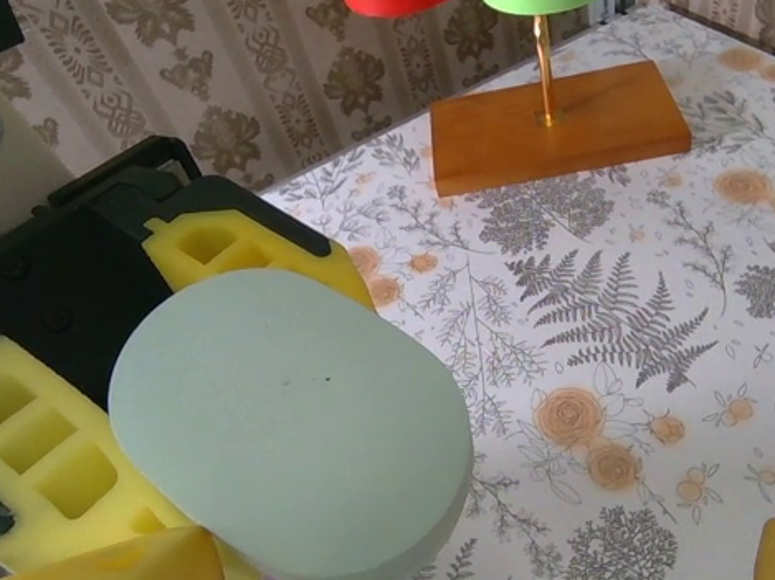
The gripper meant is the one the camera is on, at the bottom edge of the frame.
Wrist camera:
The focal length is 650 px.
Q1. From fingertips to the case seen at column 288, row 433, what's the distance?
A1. 0.034 m

